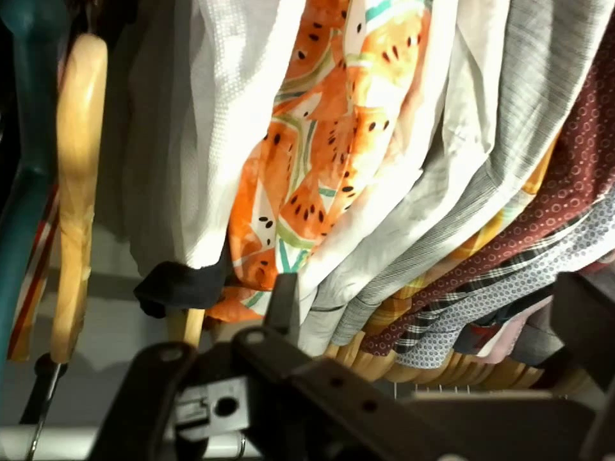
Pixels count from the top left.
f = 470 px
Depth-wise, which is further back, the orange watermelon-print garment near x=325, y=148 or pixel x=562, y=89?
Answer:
The orange watermelon-print garment near x=325, y=148
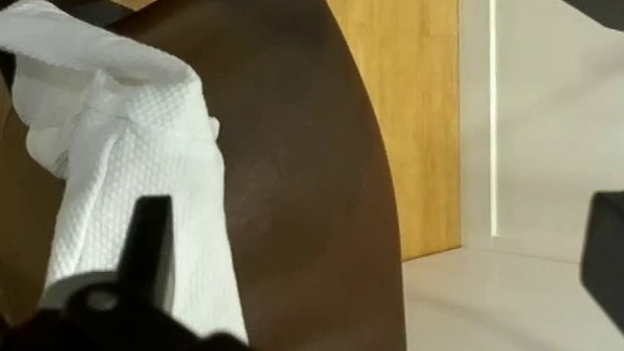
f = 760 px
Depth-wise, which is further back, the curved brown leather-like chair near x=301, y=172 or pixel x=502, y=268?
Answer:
Pixel x=502, y=268
